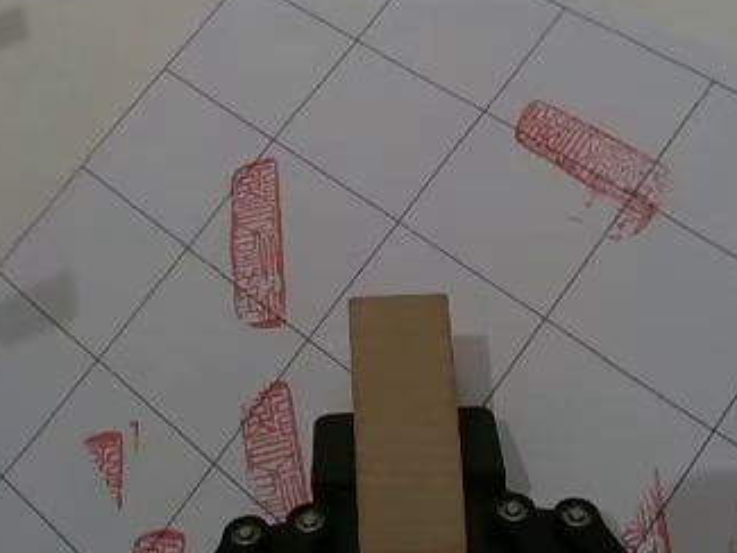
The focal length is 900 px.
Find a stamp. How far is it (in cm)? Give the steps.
Position in the image: (259, 282)
Edge pixels: (252, 164), (260, 327)
Span in the image = sqrt((260 - 252)^2 + (327 - 164)^2) = 163 px
Physical span: about 3.9 cm
Distance = focal length * physical span / span in the image = 900 * 3.9 / 163 = 21.5 cm
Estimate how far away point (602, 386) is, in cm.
17.9
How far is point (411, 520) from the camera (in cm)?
15.2
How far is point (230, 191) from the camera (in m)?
0.212
